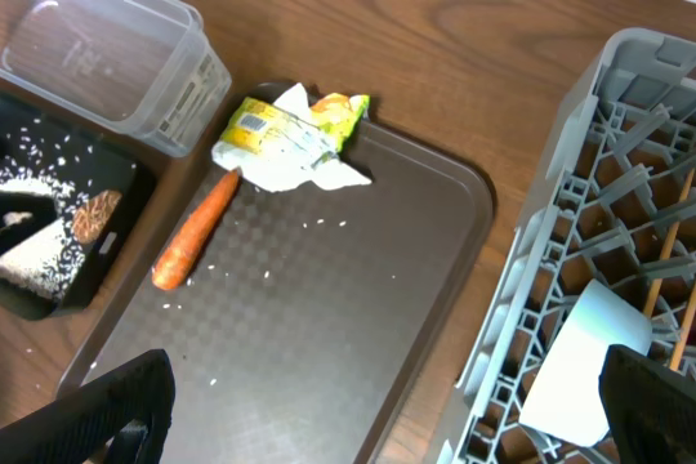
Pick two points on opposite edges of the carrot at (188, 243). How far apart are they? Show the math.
Actual size: about 13.9 cm
Edge pixels: (159, 288), (238, 169)
Apparent size = sqrt((238 - 159)^2 + (288 - 169)^2) = 143 px
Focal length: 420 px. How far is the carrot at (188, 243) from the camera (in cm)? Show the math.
Depth = focal length * actual size / apparent size = 420 * 13.9 / 143 = 40.8 cm
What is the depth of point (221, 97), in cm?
45.0
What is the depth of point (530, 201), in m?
0.380
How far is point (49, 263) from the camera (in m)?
0.437
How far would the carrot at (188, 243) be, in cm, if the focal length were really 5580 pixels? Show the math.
Depth = focal length * actual size / apparent size = 5580 * 13.9 / 143 = 542.4 cm
